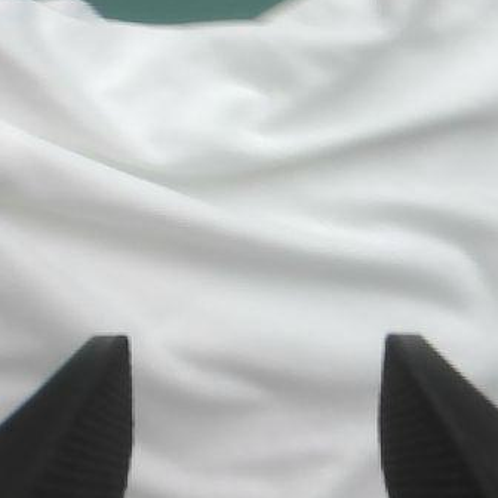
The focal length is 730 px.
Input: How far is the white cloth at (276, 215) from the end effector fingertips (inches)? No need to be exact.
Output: 8 inches
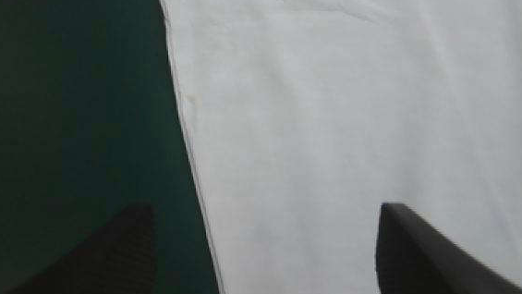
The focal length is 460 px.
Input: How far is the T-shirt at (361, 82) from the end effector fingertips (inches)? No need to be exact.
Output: 7 inches
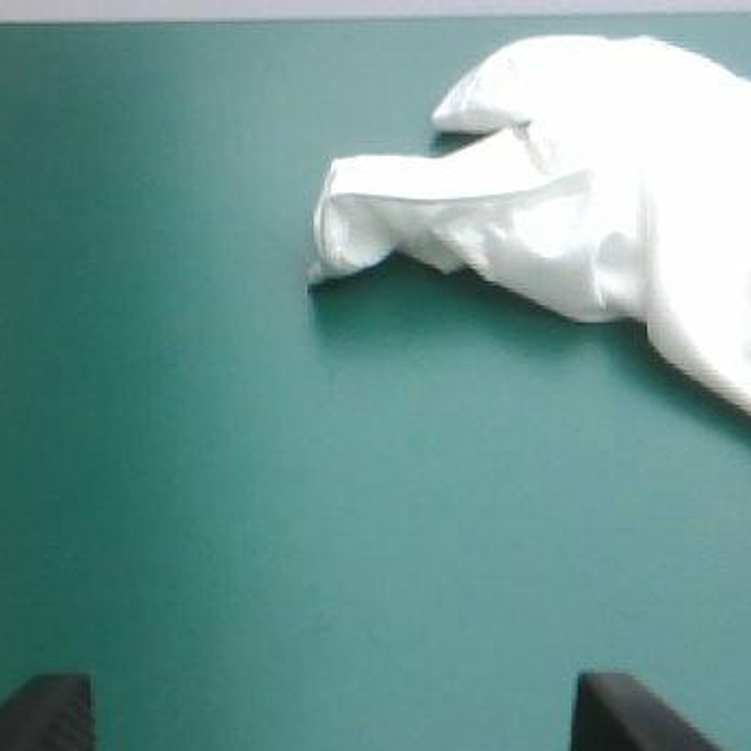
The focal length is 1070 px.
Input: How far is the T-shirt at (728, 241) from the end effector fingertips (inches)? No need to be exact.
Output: 17 inches
